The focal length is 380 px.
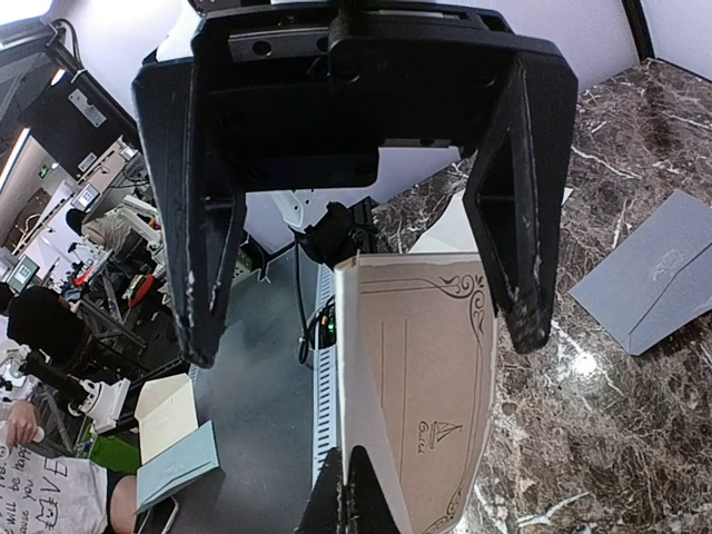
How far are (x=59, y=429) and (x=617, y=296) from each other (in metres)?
3.433

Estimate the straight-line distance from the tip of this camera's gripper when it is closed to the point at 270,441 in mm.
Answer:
485

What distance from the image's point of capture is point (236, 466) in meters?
0.521

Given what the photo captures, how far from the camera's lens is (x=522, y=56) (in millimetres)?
84

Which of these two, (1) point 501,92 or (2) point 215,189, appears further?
(2) point 215,189

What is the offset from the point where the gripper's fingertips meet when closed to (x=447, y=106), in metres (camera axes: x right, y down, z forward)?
(0.031, -0.101, 0.014)

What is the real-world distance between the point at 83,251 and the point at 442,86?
4.176 metres

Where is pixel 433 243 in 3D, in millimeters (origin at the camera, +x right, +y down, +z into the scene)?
(138, -39, 590)

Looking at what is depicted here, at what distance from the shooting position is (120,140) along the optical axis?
2.597ft

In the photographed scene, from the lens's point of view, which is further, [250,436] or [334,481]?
[250,436]

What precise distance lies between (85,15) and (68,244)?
3540 millimetres

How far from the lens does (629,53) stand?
22.56 inches

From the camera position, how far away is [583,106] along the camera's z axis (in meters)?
0.572

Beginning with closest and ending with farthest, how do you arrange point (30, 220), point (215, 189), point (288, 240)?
point (215, 189) < point (288, 240) < point (30, 220)

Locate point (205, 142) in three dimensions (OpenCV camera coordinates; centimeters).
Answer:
(-3.7, -3.3, 9.2)

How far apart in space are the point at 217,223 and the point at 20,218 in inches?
191.68

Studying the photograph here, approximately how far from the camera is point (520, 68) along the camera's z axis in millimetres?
85

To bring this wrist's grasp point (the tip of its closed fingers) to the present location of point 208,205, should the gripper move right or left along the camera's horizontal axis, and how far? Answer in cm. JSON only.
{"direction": "left", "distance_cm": 4.7}

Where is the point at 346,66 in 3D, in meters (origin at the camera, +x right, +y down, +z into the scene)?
(0.000, -0.055, 0.094)

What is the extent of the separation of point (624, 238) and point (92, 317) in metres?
3.672

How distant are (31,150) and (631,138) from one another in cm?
567.7

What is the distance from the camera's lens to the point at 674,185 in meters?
0.364

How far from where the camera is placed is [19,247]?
2.714 meters

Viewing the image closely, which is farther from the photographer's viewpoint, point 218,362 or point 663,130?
point 218,362

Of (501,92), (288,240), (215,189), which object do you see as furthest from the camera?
(288,240)

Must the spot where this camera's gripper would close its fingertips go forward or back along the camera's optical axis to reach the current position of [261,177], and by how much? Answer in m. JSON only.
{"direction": "forward", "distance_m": 0.044}

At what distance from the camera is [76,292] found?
2.836m
